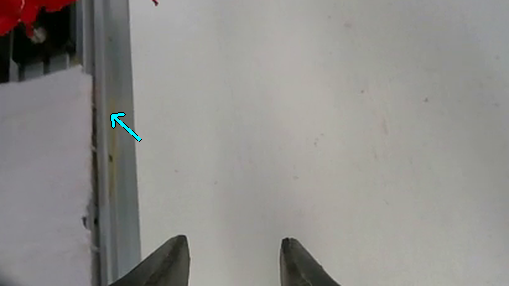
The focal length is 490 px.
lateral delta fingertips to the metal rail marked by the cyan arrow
left: 127mm
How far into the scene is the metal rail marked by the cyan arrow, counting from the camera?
449mm
